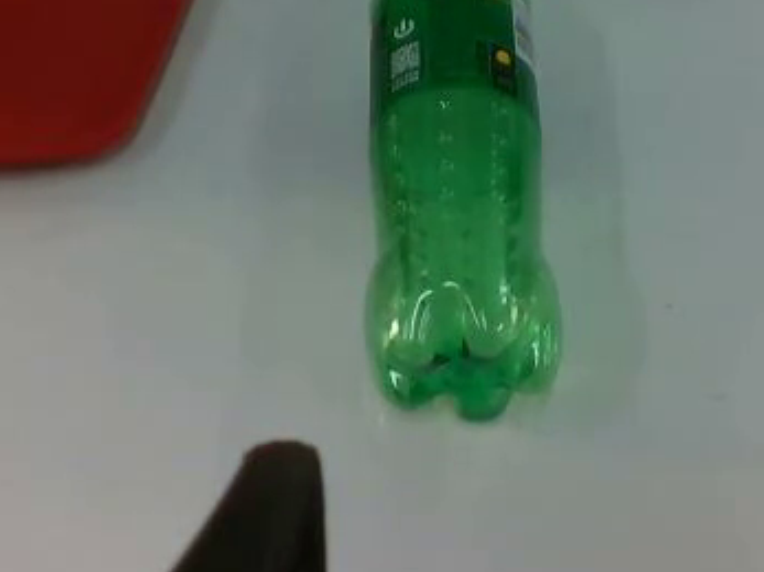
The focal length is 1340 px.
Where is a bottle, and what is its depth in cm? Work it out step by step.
Pixel: (463, 302)
Edges: (372, 149), (538, 134)
Apparent size = √((538 - 372)² + (149 - 134)²) = 167 px
Actual size ≈ 5.7 cm
Depth = focal length · actual size / apparent size = 1340 · 5.7 / 167 = 45.7 cm
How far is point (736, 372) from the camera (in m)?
0.440
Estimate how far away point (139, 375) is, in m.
0.455
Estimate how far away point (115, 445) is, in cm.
43.8
